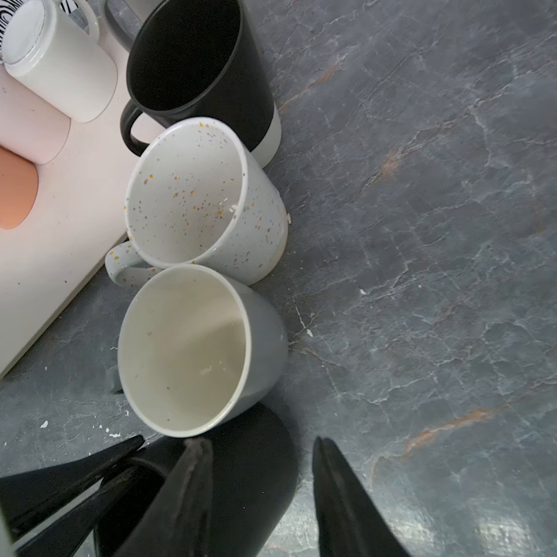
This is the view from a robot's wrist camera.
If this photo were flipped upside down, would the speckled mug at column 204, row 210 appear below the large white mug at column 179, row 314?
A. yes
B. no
A. yes

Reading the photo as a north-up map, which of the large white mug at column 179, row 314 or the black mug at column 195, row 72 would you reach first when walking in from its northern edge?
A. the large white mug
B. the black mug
B. the black mug

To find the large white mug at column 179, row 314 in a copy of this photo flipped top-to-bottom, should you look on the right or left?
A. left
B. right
A. left

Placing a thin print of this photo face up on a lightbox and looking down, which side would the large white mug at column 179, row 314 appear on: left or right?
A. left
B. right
A. left

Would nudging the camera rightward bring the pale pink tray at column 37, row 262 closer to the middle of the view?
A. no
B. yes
A. no

